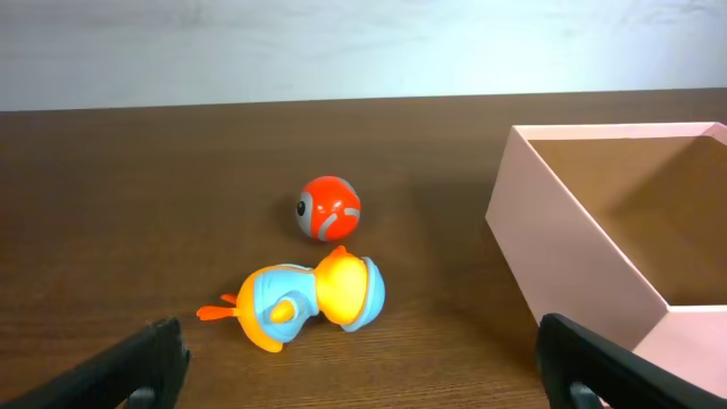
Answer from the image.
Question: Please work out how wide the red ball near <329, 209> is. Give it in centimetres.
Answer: 5.5 centimetres

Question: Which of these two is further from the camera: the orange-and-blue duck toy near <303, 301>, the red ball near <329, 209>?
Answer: The red ball

